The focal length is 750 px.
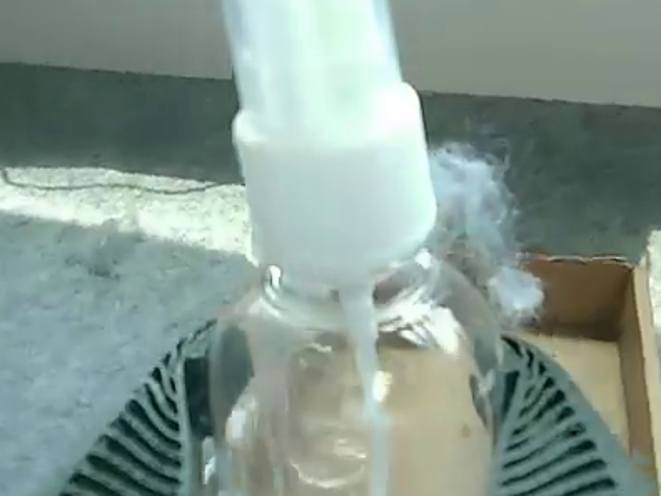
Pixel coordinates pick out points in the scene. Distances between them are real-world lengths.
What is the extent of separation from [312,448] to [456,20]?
0.374 metres

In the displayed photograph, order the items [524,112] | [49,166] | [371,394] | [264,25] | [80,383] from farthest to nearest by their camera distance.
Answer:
[49,166] > [524,112] > [80,383] > [371,394] > [264,25]

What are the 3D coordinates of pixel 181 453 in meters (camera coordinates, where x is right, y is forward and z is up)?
(-0.019, 0.100, -0.026)

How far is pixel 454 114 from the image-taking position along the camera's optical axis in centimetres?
46.1

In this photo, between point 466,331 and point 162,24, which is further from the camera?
point 162,24

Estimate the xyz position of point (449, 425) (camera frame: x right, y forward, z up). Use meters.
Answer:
(0.017, 0.107, -0.025)

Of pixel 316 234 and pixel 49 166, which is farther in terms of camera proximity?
pixel 49 166

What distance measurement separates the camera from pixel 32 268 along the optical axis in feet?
1.420

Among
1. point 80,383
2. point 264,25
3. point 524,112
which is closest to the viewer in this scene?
point 264,25

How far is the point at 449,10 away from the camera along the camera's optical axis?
43.3 cm

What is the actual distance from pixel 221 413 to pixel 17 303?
1.112 feet

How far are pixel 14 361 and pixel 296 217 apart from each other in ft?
1.103

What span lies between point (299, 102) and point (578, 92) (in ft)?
1.303

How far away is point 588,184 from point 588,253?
0.050 m

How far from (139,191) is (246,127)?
0.385m

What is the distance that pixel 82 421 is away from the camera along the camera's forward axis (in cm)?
35.7

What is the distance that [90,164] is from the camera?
48.9 cm

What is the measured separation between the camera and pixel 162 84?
53.9cm

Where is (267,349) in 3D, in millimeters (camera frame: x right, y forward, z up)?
(-9, 108, -14)

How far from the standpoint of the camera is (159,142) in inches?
19.42

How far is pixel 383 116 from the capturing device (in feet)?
0.293

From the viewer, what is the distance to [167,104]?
1.711 feet

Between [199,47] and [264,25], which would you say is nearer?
[264,25]
